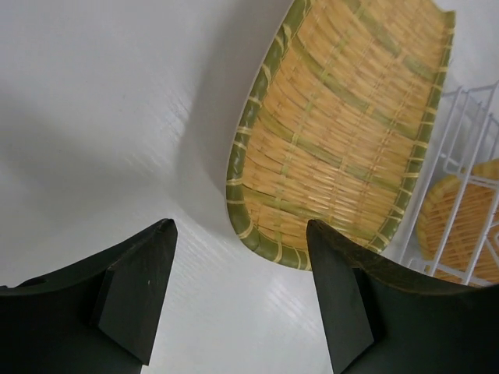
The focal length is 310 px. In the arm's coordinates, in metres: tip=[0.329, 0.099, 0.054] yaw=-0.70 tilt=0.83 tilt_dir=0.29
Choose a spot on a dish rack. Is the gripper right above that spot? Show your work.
Dish rack: at (465, 138)
Where the gripper would land: (227, 217)
Offset right in the image ~ 0.315 m
Offset up in the image ~ 0.028 m
Image right, in the arm's axes = (cos(yaw), sin(yaw)) = (cos(-0.70), sin(-0.70)) = (0.765, -0.644)
Image up, in the arm's axes = (-sin(yaw), cos(yaw)) = (0.644, 0.765)
Move = offset right * image right + offset up * image up = 0.315 * (0.765, -0.644) + 0.028 * (0.644, 0.765) = (0.259, -0.181) m
Target = tip + move = (0.329, 0.099) + (0.259, -0.181) = (0.588, -0.082) m
Length of the move = sqrt(0.259**2 + (-0.181)**2) = 0.316 m
Lined up (within 0.02 m)? 0.316 >= 0.02, so no
